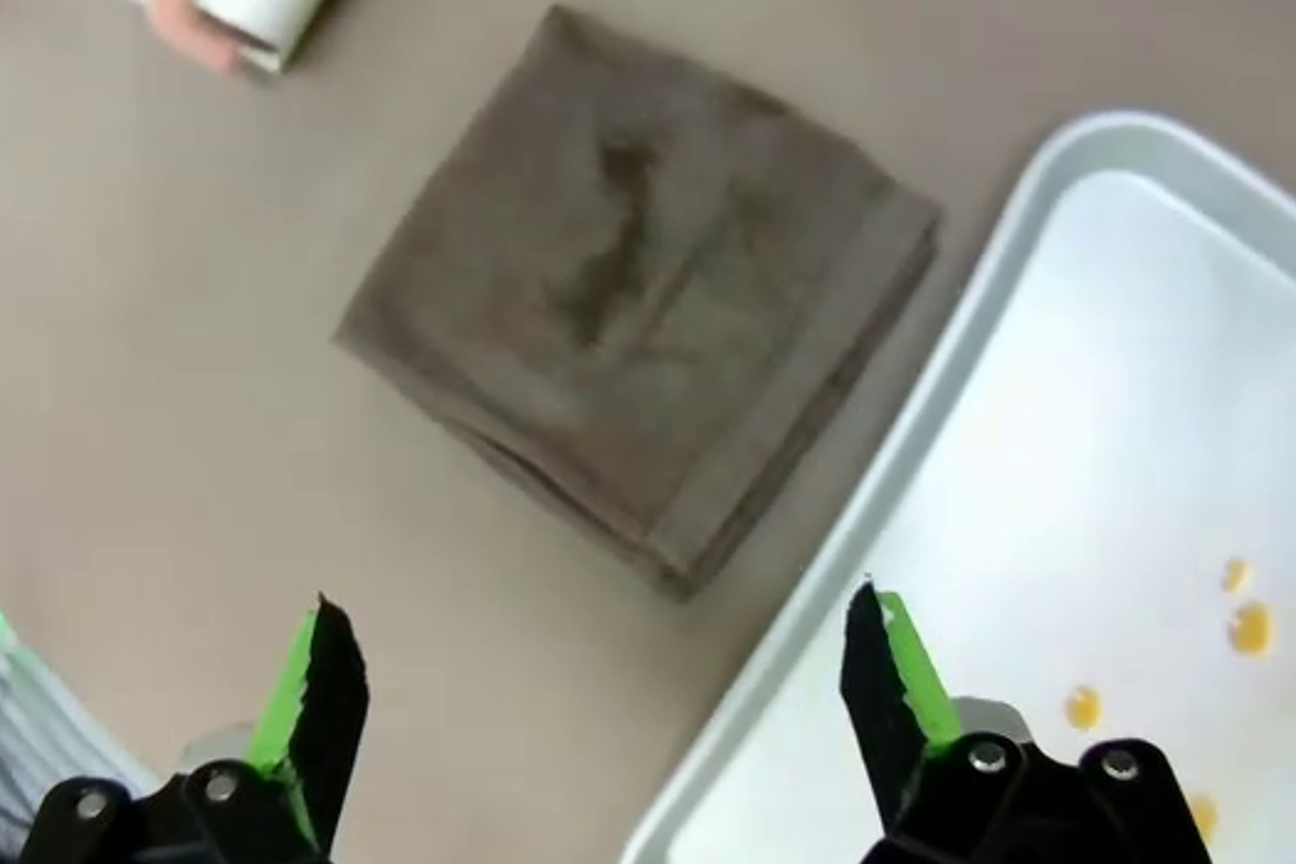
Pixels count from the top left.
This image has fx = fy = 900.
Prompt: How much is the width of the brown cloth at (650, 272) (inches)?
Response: Maybe 6.6 inches.

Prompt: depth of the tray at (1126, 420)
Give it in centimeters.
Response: I'd say 27.3 centimeters.

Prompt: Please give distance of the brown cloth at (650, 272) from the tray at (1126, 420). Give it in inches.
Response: Around 7.1 inches, point to point.

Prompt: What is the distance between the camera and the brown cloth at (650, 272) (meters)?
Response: The camera is 0.315 meters from the brown cloth at (650, 272).

